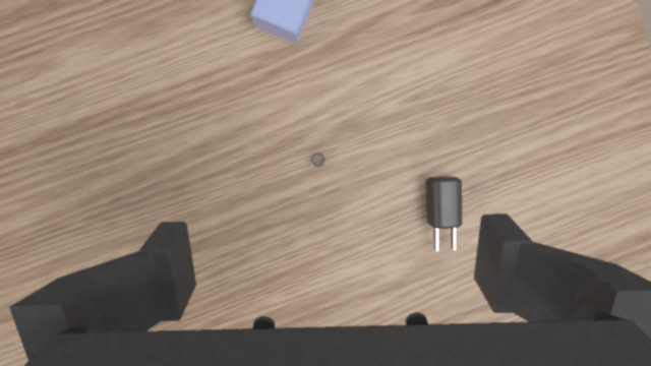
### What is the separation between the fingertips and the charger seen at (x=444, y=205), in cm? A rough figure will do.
17 centimeters

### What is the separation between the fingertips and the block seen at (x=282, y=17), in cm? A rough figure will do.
18 centimeters

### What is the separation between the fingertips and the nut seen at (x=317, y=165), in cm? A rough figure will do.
16 centimeters

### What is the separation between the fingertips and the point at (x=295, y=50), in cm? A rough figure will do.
20 centimeters

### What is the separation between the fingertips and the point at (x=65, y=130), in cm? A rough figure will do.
25 centimeters

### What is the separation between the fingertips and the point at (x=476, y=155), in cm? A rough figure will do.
21 centimeters

